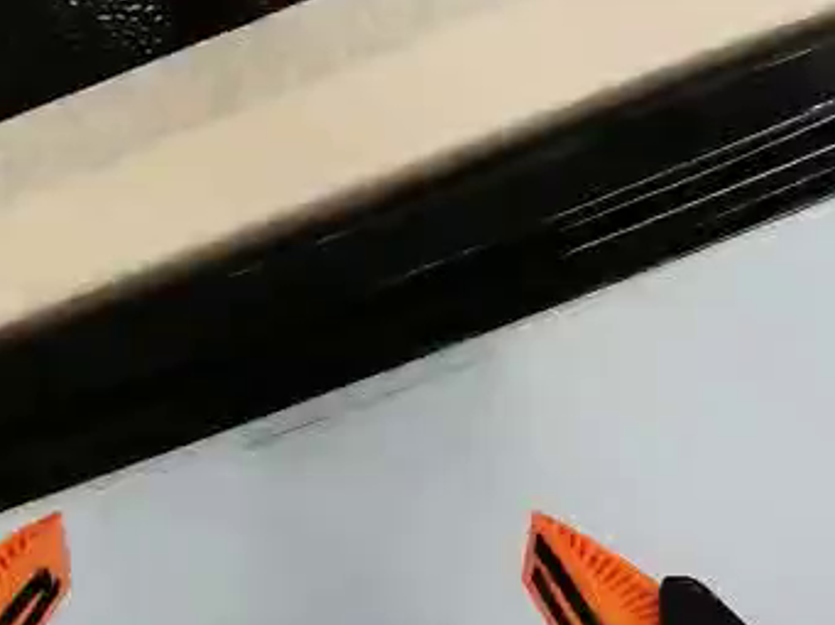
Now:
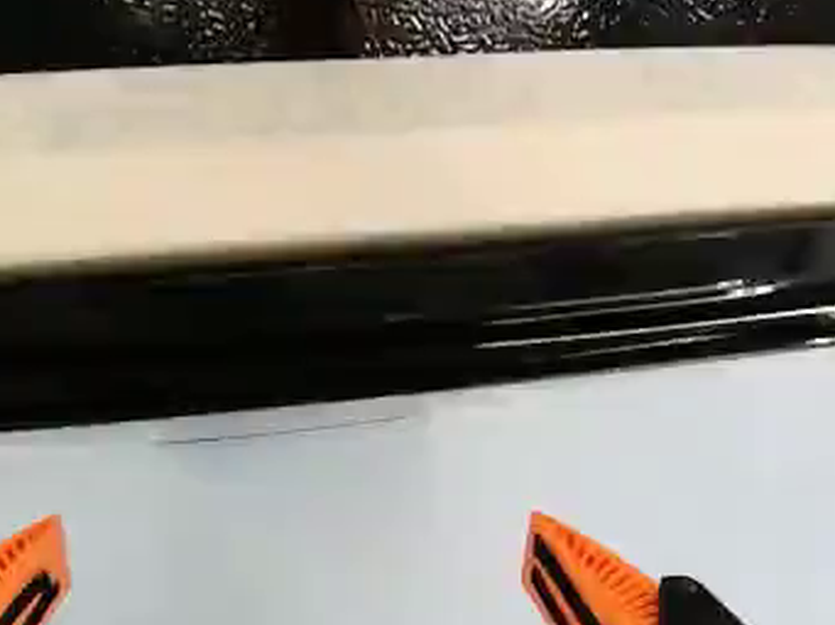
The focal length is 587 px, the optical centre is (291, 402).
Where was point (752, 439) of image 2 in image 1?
out of view
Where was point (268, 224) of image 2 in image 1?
[178, 234]
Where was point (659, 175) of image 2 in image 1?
[602, 42]
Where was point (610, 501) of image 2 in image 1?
[725, 389]
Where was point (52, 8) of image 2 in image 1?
out of view
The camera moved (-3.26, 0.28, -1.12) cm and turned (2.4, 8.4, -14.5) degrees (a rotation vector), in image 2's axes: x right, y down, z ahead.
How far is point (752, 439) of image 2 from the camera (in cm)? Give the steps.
In image 1: out of view, so can't triangulate
Estimated depth ~ 103.4 cm
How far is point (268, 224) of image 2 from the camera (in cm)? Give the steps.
In image 1: (178, 234)
Lens distortion: small
Corrected for the turn = (178, 234) rotated by (-2.4, -8.4, 14.5) degrees = (133, 221)
Shift in x = 133 - 268 = -135 px
Pixels from centre = 133 - 291 = -158 px
Depth = (focal length * move right - pixels from centre * move ahead) / shift = (587 * (-3.26) - (-158) * (-1.12)) / (-135) = (-1913.62 - 176.96) / (-135) = -2090.58 / (-135) = 15.5 cm
